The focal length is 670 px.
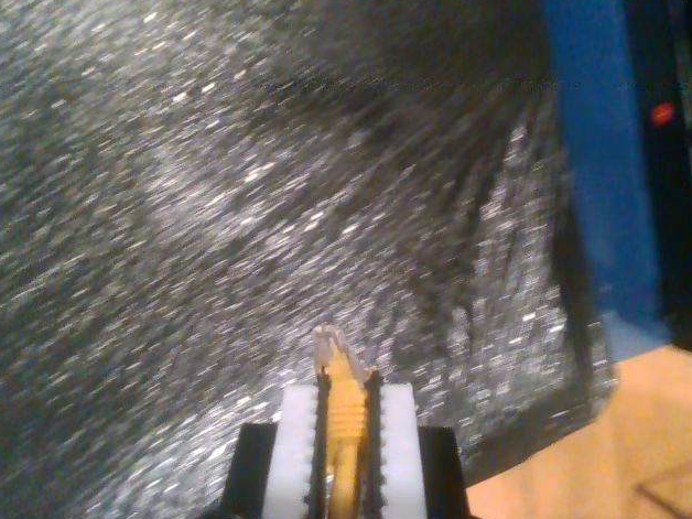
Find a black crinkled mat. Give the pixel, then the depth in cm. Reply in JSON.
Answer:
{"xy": [213, 215], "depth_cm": 30.5}

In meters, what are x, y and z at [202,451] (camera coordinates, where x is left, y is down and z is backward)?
(0.067, 0.089, -0.314)

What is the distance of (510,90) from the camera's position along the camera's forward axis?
33.8 centimetres

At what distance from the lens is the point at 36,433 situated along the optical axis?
0.964 ft

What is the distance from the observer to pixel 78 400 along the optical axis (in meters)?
0.297

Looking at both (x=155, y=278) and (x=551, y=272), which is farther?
(x=551, y=272)

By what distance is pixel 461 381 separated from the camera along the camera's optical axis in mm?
348

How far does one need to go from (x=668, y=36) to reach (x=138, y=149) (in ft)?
0.963

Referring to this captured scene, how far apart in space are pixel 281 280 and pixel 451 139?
0.109 meters

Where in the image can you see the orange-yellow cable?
[346, 419]

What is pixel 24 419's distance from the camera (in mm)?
292

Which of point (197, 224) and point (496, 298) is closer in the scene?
point (197, 224)

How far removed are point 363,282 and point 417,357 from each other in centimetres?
4.9

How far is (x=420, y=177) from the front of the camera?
331 millimetres

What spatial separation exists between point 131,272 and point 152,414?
0.066m

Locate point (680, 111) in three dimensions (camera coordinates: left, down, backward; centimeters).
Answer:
(-19.3, -8.5, -38.7)

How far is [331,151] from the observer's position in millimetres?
318

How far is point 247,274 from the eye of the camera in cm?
31.3
